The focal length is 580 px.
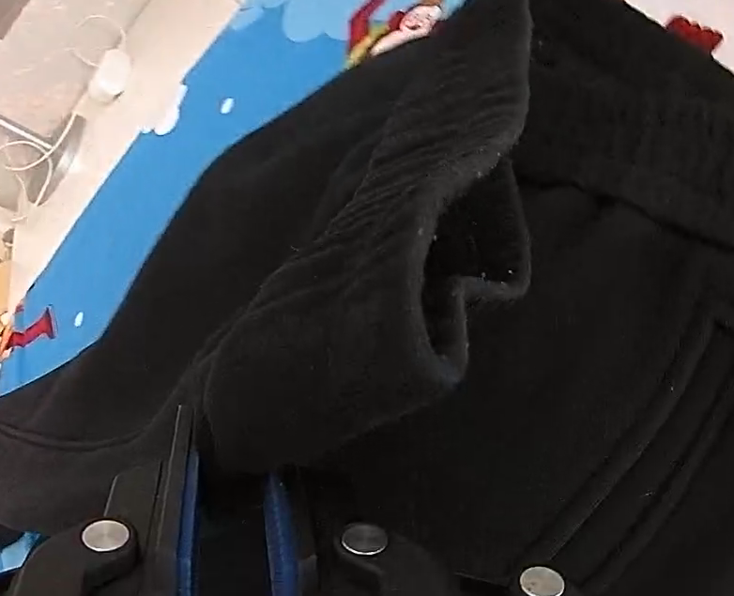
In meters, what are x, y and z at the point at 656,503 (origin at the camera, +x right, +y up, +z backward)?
(0.078, -0.051, -0.131)

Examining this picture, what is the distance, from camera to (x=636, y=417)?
14.1 centimetres

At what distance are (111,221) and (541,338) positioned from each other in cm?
39.7

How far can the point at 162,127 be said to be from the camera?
0.451 meters

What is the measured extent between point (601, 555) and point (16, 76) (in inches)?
37.30

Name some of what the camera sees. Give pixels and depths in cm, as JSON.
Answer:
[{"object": "bed sheet", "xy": [127, 243], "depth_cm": 41.7}, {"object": "black pants", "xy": [643, 365], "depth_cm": 14.6}]

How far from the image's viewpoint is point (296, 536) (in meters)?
0.078

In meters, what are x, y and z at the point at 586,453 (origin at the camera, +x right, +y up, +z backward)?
(0.060, -0.040, -0.144)

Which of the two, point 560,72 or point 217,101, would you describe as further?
point 217,101

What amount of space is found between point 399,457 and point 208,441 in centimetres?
8.6

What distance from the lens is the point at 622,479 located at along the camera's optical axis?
13.7cm

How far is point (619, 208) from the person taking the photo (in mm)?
169

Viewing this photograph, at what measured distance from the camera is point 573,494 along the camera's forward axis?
0.141 m

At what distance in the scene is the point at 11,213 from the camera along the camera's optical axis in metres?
0.859

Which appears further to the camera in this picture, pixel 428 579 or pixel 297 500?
pixel 297 500

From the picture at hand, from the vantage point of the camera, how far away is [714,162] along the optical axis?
0.494ft

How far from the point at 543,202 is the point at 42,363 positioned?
436 millimetres

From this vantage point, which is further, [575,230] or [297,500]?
[575,230]
